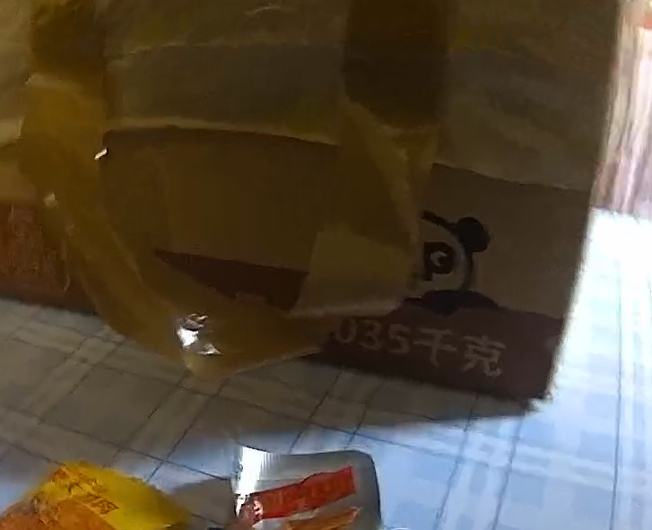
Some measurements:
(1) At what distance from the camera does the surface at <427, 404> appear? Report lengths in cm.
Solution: 22.4 centimetres.
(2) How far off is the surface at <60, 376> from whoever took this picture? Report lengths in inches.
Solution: 9.3 inches.
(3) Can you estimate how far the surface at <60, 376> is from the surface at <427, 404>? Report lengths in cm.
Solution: 13.6 centimetres.
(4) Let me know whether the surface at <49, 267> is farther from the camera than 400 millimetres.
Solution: No.
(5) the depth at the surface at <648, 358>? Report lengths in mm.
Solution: 250 millimetres.
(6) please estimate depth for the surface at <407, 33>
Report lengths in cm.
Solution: 17.9 centimetres.
